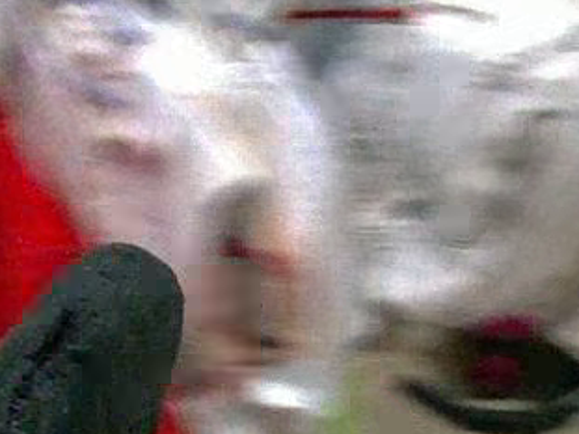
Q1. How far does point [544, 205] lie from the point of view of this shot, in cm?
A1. 51.5 cm

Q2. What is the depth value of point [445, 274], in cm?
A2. 53.7 cm

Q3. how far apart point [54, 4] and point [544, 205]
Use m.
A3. 0.373 m

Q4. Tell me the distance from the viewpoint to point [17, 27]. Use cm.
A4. 58.9 cm

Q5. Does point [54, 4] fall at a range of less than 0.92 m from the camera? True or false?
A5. True

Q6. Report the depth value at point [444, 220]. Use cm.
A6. 51.9 cm

